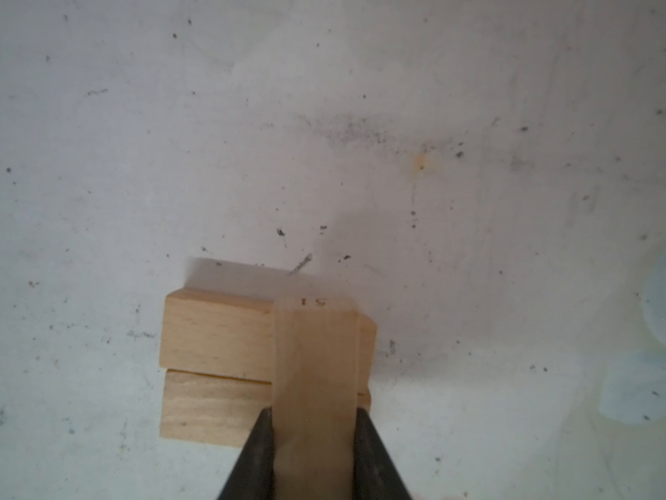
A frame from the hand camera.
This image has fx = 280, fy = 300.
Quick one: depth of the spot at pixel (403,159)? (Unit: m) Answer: roughly 0.113 meters
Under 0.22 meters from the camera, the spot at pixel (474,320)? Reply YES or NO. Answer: YES
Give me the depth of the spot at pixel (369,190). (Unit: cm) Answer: roughly 11.2 centimeters
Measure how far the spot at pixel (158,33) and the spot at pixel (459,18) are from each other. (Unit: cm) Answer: roughly 11.1 centimeters
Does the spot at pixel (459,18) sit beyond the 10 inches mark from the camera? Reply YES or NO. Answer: NO
